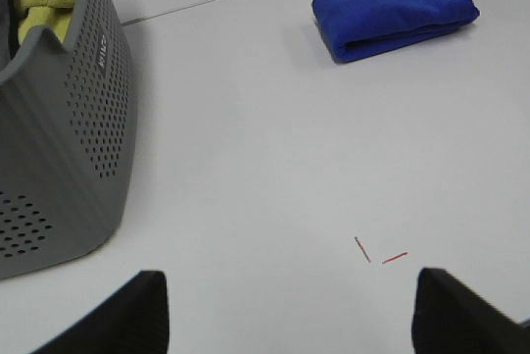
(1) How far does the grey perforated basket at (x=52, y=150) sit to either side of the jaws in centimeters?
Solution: 16.2 left
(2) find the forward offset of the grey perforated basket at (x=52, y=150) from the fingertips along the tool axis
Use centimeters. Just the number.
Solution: 22.5
